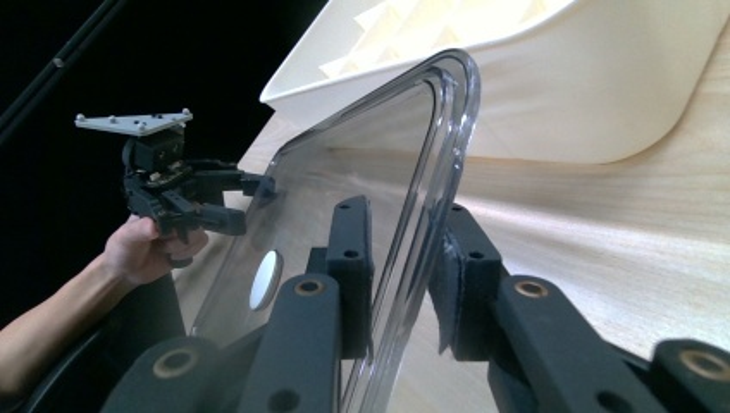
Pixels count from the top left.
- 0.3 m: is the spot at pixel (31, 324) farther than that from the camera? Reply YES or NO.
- YES.
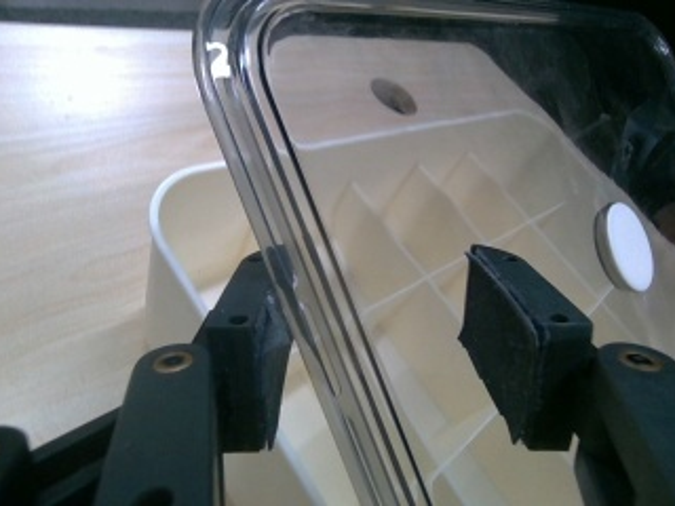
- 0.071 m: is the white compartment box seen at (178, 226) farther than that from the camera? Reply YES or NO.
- YES.
